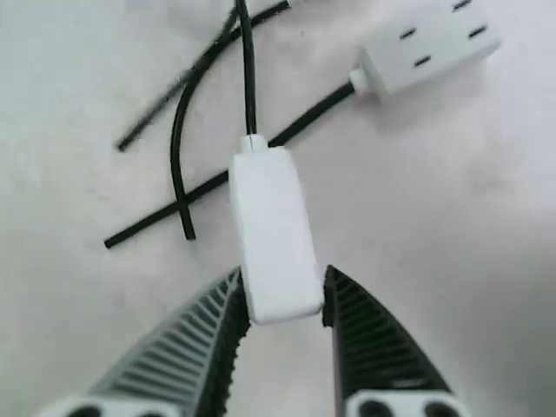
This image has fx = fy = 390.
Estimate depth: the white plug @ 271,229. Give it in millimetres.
Looks like 117 millimetres.
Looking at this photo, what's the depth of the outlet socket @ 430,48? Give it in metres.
0.145 metres, roughly.
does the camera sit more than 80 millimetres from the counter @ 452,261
Yes
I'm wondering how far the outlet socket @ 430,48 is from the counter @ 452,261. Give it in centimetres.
8.4 centimetres or so.
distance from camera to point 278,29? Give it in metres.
0.157 metres from the camera.
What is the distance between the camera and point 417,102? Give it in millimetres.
I'd say 156 millimetres.
